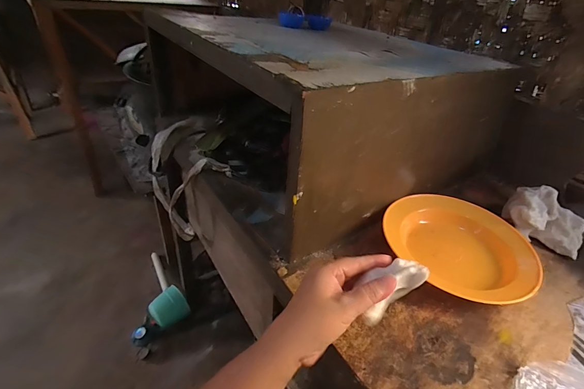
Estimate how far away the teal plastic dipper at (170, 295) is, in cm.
117.0
